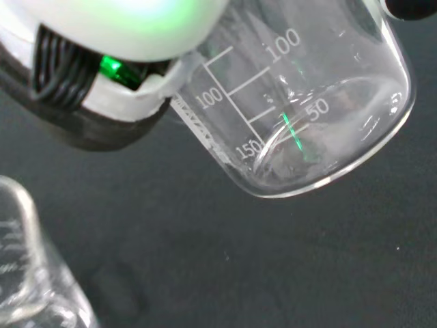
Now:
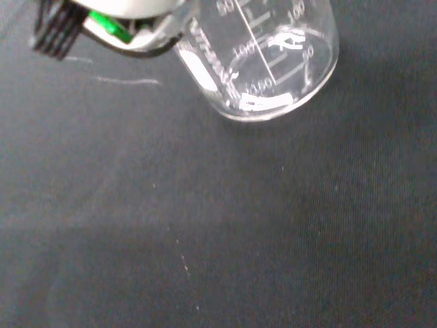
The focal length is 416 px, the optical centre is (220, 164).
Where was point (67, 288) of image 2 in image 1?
[129, 250]
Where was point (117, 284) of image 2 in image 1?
[172, 255]
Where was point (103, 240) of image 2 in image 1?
[158, 224]
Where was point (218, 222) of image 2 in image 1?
[249, 231]
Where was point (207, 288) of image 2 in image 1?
[241, 269]
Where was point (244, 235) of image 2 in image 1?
[267, 243]
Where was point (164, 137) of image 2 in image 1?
[205, 164]
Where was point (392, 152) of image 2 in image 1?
[358, 217]
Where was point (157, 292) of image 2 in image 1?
[204, 265]
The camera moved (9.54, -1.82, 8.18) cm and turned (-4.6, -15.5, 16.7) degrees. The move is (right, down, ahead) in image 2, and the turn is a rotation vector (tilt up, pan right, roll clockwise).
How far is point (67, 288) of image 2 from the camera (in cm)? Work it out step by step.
In image 1: (129, 250)
Lens distortion: small
Corrected for the turn = (129, 250) rotated by (4.6, 15.5, -16.7) degrees = (265, 221)
Shift in x = 265 − 67 = 198 px
Pixels from centre = 265 − 220 = 45 px
Depth = (focal length × move right − pixels from centre × move ahead) / shift = (416 × 9.54 − 45 × 8.18) / 198 = (3968.64 − 368.1) / 198 = 3600.54 / 198 = 18.2 cm
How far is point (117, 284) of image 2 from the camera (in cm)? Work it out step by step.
In image 1: (172, 255)
Lens distortion: small
Corrected for the turn = (172, 255) rotated by (4.6, 15.5, -16.7) degrees = (307, 215)
Shift in x = 307 − 117 = 190 px
Pixels from centre = 307 − 220 = 87 px
Depth = (focal length × move right − pixels from centre × move ahead) / shift = (416 × 9.54 − 87 × 8.18) / 190 = (3968.64 − 711.66) / 190 = 3256.98 / 190 = 17.1 cm
